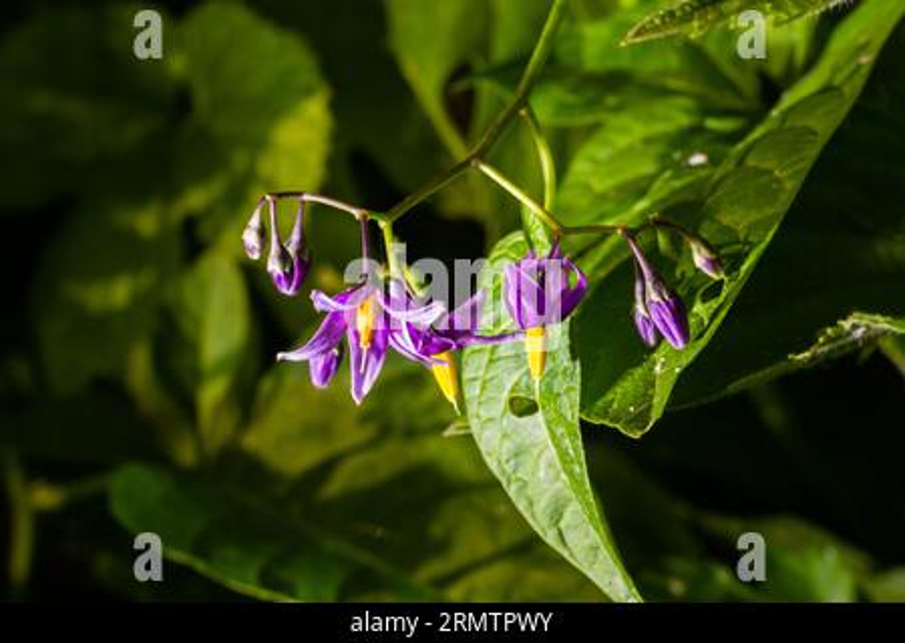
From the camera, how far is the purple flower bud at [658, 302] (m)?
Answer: Roughly 0.192 m
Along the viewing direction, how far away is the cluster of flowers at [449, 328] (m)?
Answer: Roughly 0.204 m
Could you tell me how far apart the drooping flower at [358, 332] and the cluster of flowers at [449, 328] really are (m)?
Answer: Roughly 0.009 m
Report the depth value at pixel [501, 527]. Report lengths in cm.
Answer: Roughly 26.1 cm
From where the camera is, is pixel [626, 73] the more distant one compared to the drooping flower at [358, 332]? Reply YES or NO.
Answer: YES
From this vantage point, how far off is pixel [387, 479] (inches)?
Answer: Roughly 10.6 in
